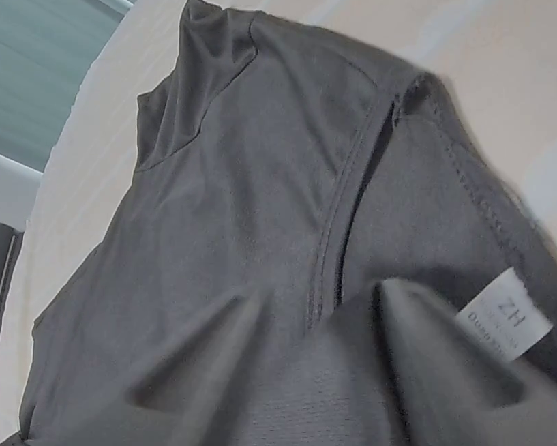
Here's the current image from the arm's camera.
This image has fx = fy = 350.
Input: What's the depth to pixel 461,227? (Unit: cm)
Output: It's roughly 10.0 cm from the lens.
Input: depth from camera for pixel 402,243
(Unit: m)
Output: It's 0.115 m away.
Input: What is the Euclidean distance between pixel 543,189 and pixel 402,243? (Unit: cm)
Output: Just about 4.7 cm.
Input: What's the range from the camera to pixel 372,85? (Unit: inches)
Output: 5.1 in.
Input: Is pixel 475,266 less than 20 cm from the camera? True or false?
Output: True
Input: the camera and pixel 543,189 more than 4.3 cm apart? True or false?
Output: True
